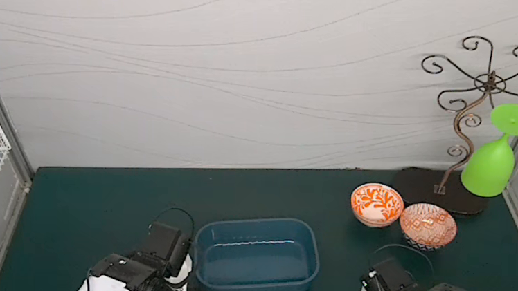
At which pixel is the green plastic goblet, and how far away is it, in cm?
(486, 173), 92.1 cm
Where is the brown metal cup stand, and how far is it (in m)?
(442, 188), 1.169 m
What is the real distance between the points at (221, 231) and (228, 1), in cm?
44.6
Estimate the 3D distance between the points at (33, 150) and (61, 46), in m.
0.312
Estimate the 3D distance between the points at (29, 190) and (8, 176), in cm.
6.1
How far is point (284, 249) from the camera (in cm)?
109.0
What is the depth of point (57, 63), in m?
1.027
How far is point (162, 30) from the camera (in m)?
0.984
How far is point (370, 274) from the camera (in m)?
0.754
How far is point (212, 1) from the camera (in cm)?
94.4
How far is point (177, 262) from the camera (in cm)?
71.7
